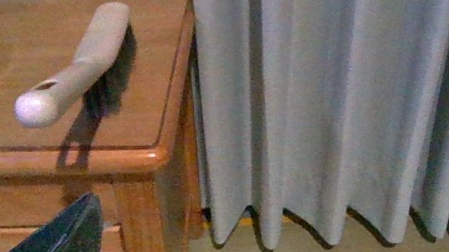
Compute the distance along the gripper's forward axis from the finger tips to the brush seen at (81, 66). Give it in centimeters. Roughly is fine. 28 centimeters
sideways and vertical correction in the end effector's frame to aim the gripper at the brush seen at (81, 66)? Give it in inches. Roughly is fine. Left 6 inches, then down 4 inches
